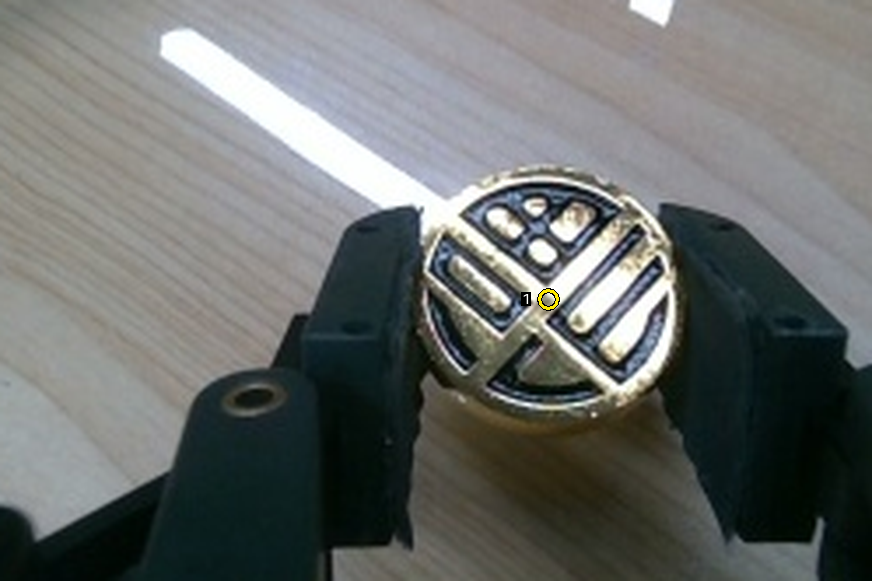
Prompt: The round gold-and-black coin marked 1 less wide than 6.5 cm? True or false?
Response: true

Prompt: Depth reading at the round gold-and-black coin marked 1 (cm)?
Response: 7.7

